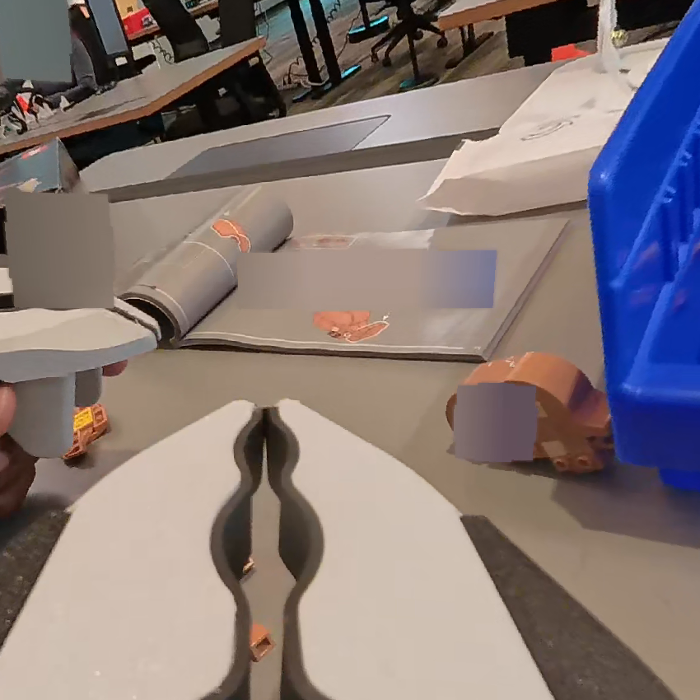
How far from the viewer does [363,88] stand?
4.838 meters

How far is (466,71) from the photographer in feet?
14.130

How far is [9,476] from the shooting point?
0.270 metres

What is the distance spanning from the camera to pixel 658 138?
207mm

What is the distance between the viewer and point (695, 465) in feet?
0.599

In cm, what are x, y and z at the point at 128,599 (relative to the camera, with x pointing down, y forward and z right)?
(3.1, 7.4, -2.7)

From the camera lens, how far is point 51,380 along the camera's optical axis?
0.233 m

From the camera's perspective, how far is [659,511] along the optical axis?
0.208 meters

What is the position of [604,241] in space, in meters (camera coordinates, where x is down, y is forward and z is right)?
(-0.023, 0.172, 0.058)

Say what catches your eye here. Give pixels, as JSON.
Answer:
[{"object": "open booklet", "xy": [376, 299]}]

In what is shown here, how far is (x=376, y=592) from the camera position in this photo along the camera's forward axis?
80 millimetres
